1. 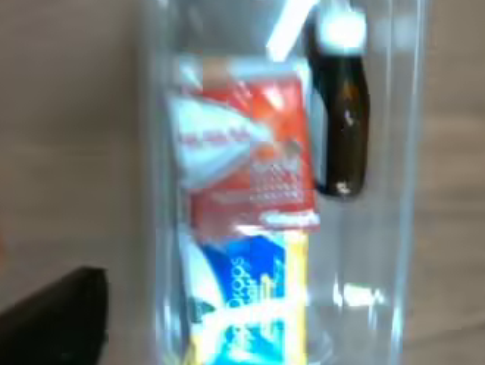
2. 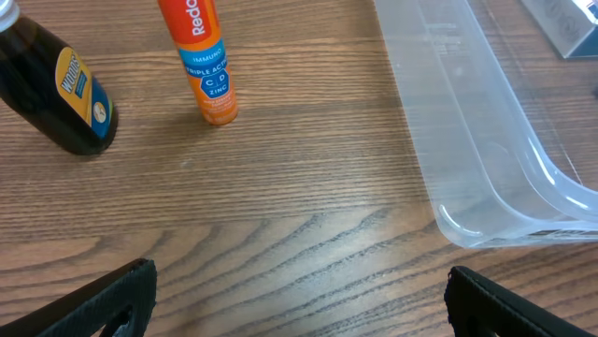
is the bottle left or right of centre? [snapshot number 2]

Left.

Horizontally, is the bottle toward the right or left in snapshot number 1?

Right.

